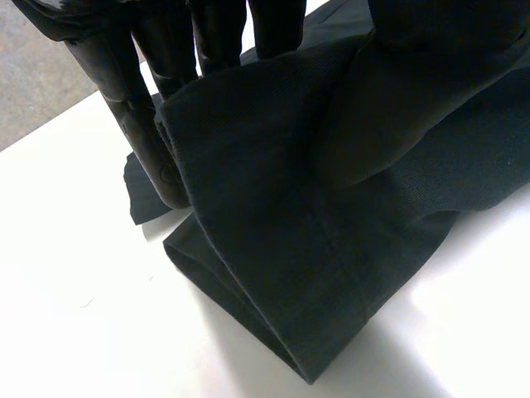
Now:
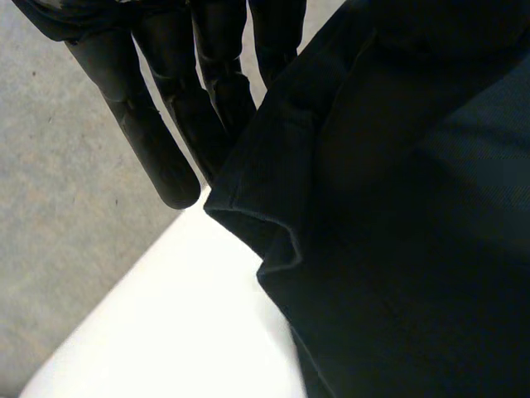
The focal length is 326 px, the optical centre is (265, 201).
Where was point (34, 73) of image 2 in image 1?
out of view
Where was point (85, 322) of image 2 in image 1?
[22, 140]
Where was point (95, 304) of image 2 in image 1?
[34, 128]
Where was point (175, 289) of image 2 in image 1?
[108, 119]
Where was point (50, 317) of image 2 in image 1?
out of view
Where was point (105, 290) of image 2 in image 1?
[45, 118]
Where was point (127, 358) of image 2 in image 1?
[58, 156]
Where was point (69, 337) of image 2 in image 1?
[4, 149]
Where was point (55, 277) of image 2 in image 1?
out of view
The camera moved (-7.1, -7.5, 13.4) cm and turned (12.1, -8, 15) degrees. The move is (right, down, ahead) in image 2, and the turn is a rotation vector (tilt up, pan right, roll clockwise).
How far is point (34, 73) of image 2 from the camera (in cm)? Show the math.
In image 1: out of view, so can't triangulate
Depth by eye ≈ 48.6 cm
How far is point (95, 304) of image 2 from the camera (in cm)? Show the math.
In image 1: (34, 128)
Lens distortion: small
Without the rotation = (34, 128) rotated by (-12.1, 8, -15) degrees = (96, 251)
Parallax in y = 251 − 304 = -53 px
Pixels from centre = 251 − 201 = 50 px
Depth = (focal length × move down − pixels from centre × move ahead) ÷ parallax = (326 × (-7.5) − 50 × 13.4) ÷ (-53) = (-2445 − 670) ÷ (-53) = -3115 ÷ (-53) = 58.8 cm
